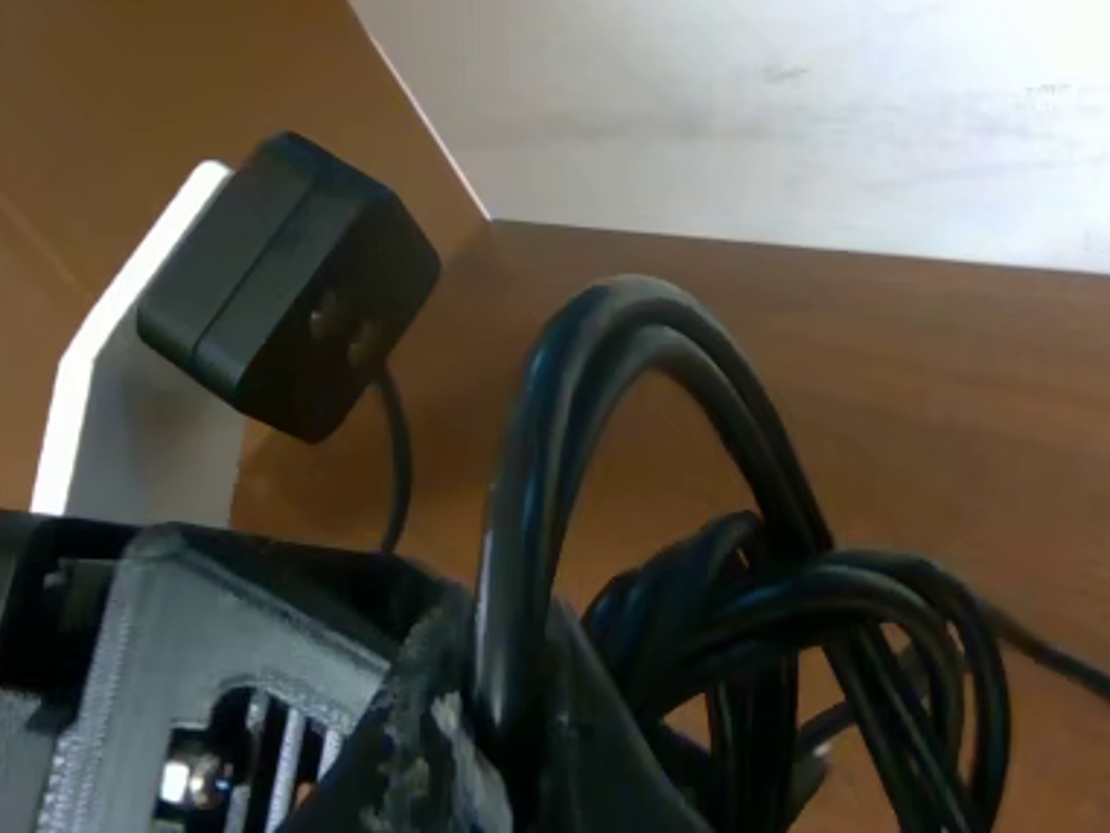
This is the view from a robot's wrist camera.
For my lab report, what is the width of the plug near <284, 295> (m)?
0.042
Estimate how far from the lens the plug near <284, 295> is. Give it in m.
0.150
